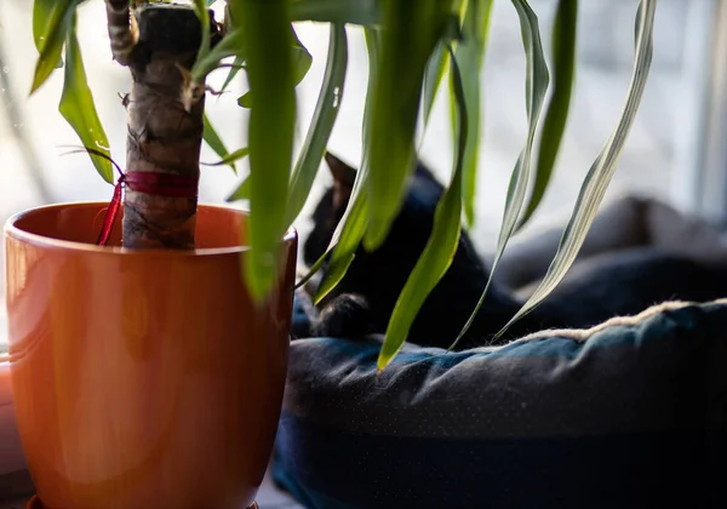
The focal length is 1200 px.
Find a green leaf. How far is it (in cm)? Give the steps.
Location: (435, 244)
Opposite edges: (384, 367), (453, 58)
Apparent size = √((453 - 384)² + (367 - 58)²) = 317 px
Physical size ≈ 19.0 cm
Depth = focal length · physical size / apparent size = 1200 · 19.0 / 317 = 71.9 cm
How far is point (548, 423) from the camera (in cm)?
77.1
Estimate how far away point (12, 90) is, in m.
0.949
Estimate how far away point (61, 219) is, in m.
0.823
